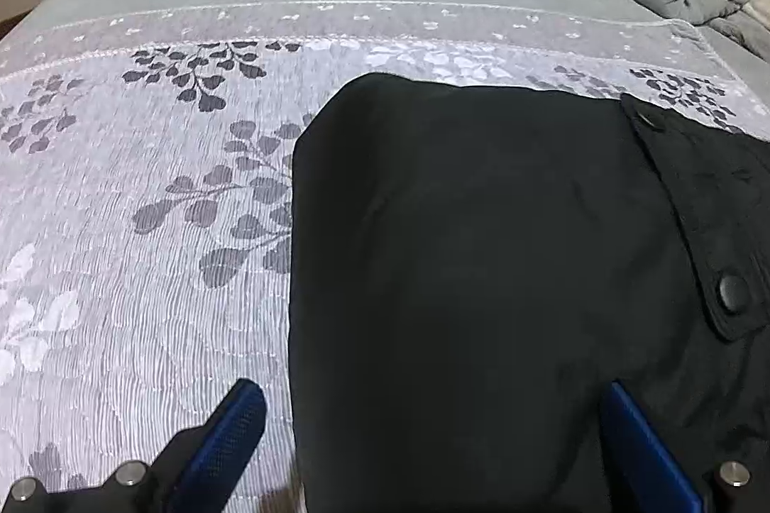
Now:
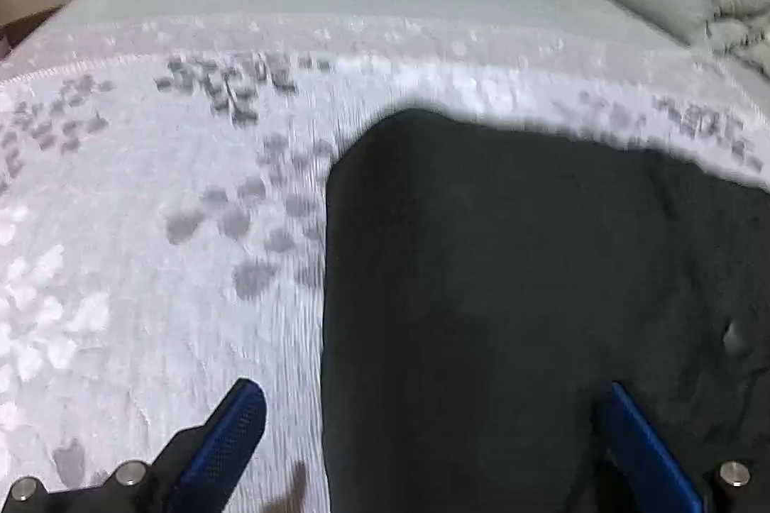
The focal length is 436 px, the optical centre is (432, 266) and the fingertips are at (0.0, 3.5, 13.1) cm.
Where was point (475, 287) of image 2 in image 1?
[453, 258]
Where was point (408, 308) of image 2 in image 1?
[379, 283]
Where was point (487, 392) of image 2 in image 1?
[461, 370]
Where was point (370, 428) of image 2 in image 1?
[339, 414]
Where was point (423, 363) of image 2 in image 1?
[391, 342]
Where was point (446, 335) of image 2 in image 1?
[420, 308]
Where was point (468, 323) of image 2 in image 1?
[443, 294]
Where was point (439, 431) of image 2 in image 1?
[412, 414]
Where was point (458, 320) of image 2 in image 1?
[433, 292]
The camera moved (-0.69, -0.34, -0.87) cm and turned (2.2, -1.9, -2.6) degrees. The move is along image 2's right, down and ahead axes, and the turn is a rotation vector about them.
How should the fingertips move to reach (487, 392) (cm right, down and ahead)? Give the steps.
Match in image 1: (461, 370)
Lens distortion: too large to triangulate
Estimated depth ≈ 14.9 cm
Right of the camera ≈ 1.9 cm
Down from the camera ≈ 4.5 cm
Offset = (right, down, depth) - fingertips = (1.9, 4.5, 14.9) - (0.0, 3.5, 13.1) = (1.9, 1.0, 1.8) cm
If I closed now, would that point be between the fingertips? no
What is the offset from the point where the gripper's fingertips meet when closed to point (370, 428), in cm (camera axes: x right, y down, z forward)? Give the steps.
Match in image 1: (339, 414)
Lens distortion: too large to triangulate
Estimated depth ≈ 14.7 cm
Right of the camera ≈ -2.2 cm
Down from the camera ≈ 5.8 cm
Offset = (right, down, depth) - fingertips = (-2.2, 5.8, 14.7) - (0.0, 3.5, 13.1) = (-2.2, 2.3, 1.6) cm
If I closed now, would that point be between the fingertips? no
